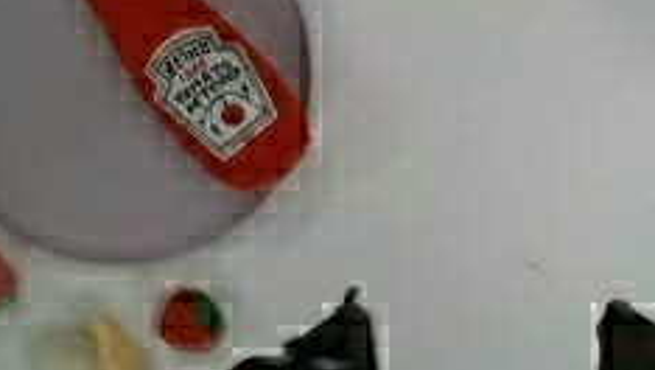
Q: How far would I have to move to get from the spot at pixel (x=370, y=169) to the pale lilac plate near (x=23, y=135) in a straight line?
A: 224 mm.
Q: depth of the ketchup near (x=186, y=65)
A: 491 mm.
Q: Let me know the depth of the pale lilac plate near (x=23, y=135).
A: 555 mm.
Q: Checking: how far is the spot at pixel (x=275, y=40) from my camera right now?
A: 548 mm.
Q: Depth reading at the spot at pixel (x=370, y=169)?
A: 552 mm.
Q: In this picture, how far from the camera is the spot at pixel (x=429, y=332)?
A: 551 mm.
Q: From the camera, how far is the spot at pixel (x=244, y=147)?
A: 495 mm.
